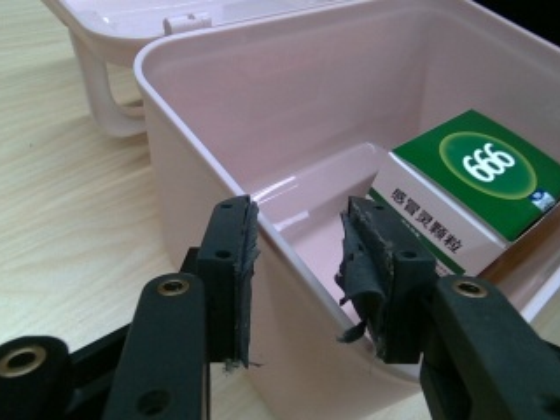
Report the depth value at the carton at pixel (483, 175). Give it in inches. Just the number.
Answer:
8.2
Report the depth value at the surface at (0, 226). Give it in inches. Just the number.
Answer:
9.0
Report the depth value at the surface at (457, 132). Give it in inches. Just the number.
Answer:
9.1
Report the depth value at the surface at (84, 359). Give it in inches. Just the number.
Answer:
2.5
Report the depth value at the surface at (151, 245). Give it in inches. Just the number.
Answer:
9.4
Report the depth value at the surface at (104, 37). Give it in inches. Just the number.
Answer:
6.6
